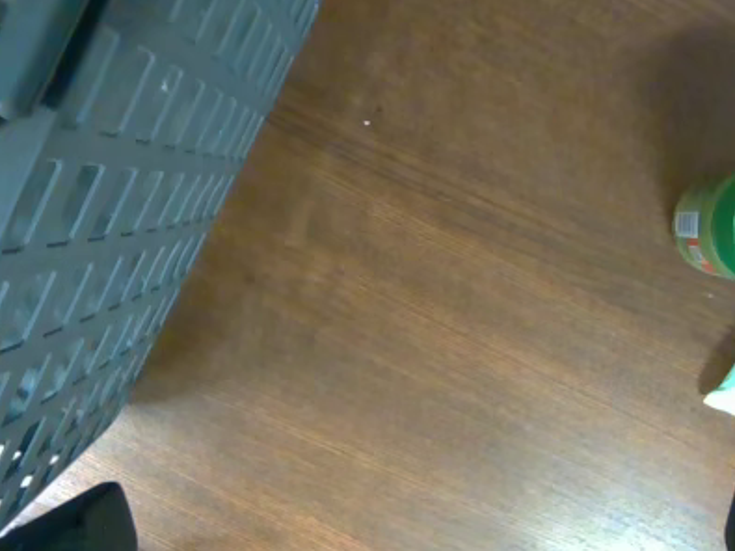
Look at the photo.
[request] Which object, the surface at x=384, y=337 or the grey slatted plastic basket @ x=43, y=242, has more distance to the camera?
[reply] The surface at x=384, y=337 sits farther back.
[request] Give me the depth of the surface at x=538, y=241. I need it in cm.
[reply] I'd say 37.8 cm.
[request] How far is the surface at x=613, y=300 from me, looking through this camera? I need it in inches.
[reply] The depth is 14.8 in.
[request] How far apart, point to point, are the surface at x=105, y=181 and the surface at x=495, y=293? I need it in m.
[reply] Roughly 0.252 m in a straight line.
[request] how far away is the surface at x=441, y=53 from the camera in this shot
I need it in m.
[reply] Somewhere near 0.374 m.
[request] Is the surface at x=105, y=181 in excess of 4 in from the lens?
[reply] Yes.
